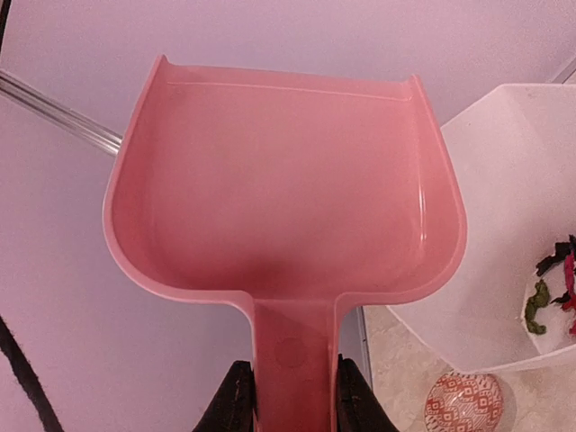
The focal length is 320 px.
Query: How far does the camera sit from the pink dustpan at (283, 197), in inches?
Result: 6in.
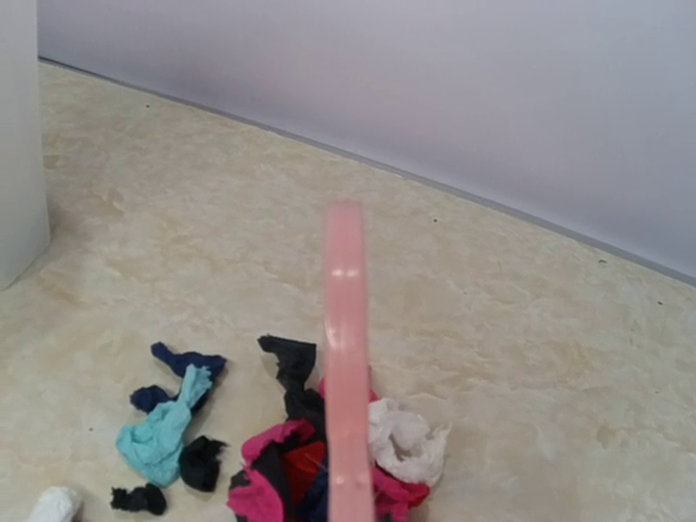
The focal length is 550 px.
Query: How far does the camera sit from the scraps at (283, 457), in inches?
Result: 12in.
